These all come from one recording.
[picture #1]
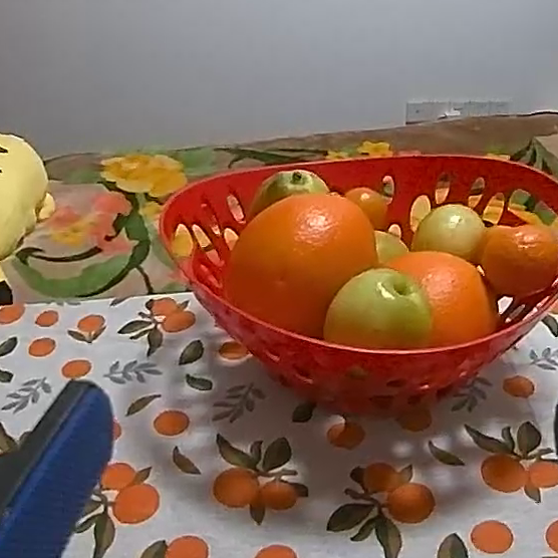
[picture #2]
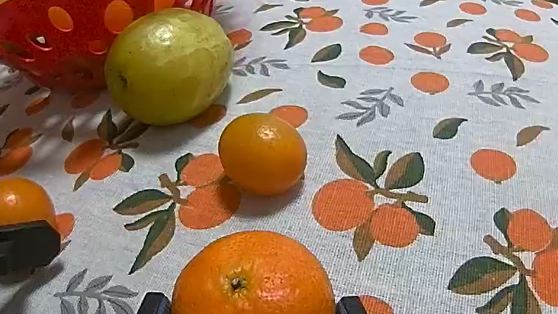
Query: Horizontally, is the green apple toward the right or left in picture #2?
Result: left
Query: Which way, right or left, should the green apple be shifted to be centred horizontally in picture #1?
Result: left
